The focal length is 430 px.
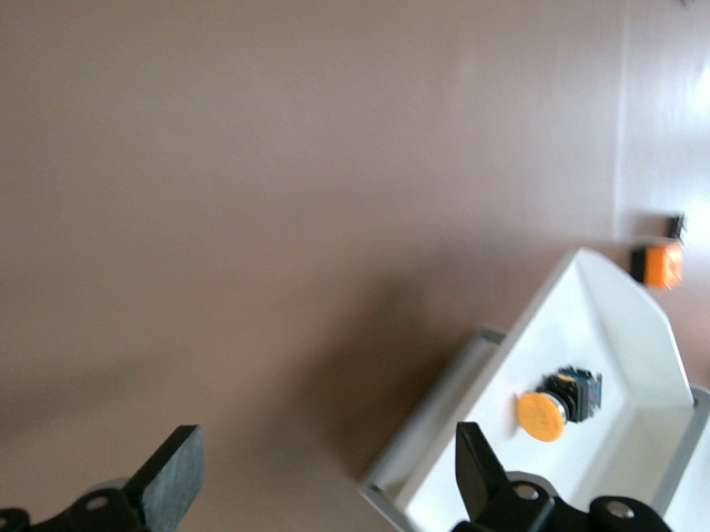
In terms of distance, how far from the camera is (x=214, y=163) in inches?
15.12

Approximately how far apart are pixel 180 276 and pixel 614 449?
1.689 feet

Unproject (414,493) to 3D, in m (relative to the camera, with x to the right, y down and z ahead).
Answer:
(0.040, 0.159, 0.304)

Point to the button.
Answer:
[549,411]

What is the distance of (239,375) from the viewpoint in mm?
431

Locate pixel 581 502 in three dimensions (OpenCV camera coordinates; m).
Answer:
(0.253, 0.263, 0.482)

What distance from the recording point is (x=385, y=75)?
472mm

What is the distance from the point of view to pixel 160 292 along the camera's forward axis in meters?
0.375

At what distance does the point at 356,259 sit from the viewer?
49.0 centimetres

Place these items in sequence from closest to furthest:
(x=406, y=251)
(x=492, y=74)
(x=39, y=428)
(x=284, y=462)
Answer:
(x=39, y=428) < (x=284, y=462) < (x=406, y=251) < (x=492, y=74)

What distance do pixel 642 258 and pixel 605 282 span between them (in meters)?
0.514

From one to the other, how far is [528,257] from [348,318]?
34.1cm

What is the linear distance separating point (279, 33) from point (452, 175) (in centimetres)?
26.8

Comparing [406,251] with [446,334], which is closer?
[406,251]

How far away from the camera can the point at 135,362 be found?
373 millimetres

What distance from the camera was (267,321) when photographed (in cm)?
43.9

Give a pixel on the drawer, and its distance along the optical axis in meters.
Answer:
(599, 321), 0.484 meters

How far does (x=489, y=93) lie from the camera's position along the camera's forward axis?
1.863 ft

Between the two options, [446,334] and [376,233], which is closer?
[376,233]
